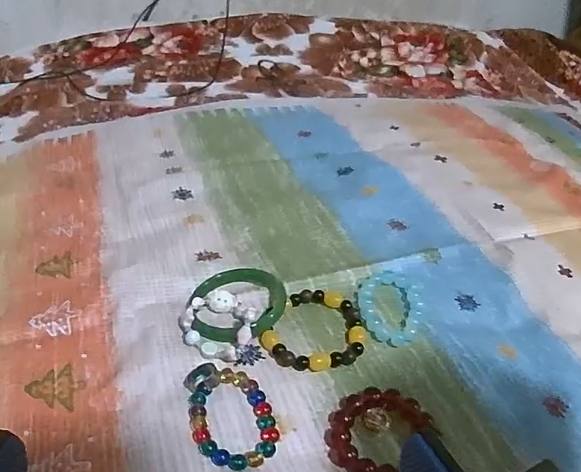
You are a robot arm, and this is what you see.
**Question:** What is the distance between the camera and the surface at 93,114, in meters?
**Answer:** about 0.678 metres

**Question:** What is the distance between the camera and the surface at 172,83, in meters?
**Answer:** about 0.798 metres

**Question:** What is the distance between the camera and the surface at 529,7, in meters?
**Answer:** about 1.203 metres

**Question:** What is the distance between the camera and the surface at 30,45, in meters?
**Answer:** about 0.896 metres

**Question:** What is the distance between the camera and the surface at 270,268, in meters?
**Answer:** about 0.382 metres

